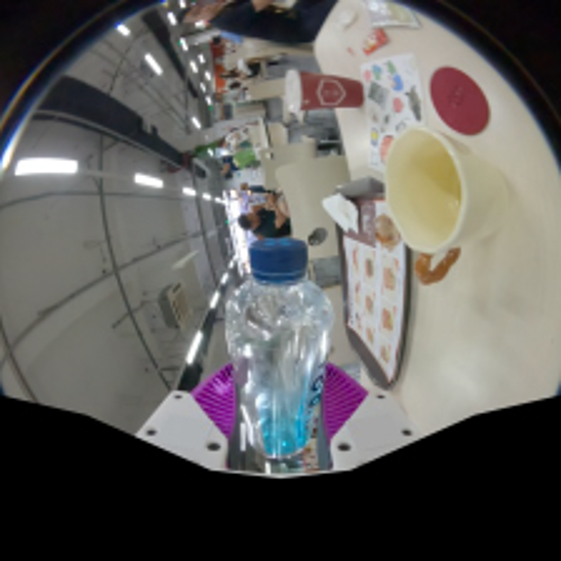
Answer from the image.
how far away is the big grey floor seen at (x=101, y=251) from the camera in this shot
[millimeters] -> about 2751 millimeters
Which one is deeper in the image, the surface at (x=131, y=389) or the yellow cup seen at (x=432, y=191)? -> the surface at (x=131, y=389)
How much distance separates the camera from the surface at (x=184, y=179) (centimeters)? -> about 636.6 centimeters
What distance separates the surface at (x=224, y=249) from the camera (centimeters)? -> about 808.8 centimeters
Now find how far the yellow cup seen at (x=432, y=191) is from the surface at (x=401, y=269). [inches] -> about 6.9 inches
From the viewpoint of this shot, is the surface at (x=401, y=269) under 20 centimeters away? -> no
